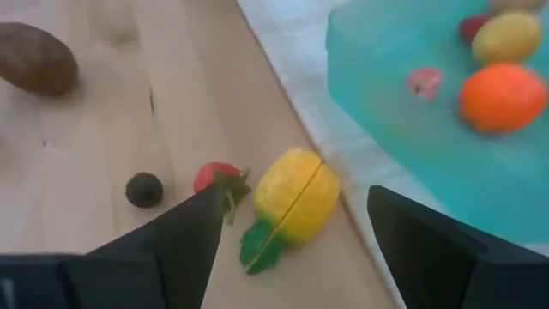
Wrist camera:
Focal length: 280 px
1. Swiping the red toy strawberry at pixel 220,172 away from the gripper: left or right, from the camera's view? Format: JSON
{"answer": "left"}
2. Would a sideways shift to the camera's left take the gripper toward or away from the red toy strawberry at pixel 220,172? Format: JSON
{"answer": "toward"}
